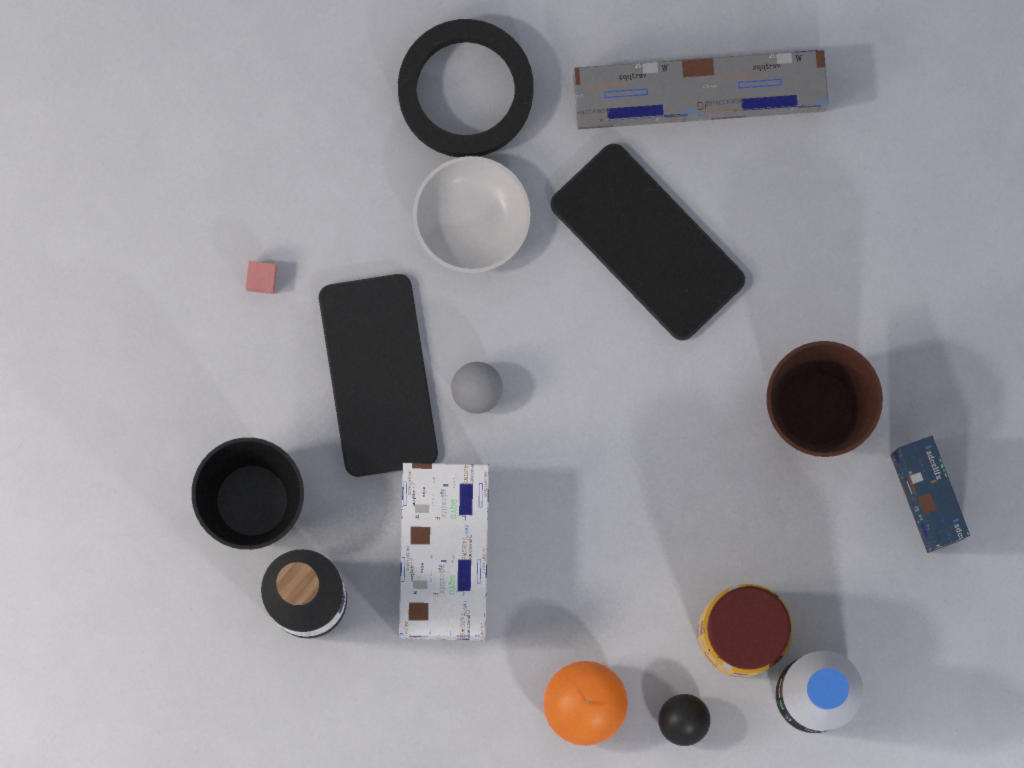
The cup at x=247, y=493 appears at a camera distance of 3.55 m.
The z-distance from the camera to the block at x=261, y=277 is 3.55 m.
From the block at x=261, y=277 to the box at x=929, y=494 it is 0.54 m.
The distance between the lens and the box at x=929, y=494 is 3.50 m.
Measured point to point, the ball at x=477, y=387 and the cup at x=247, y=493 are 0.20 m apart.
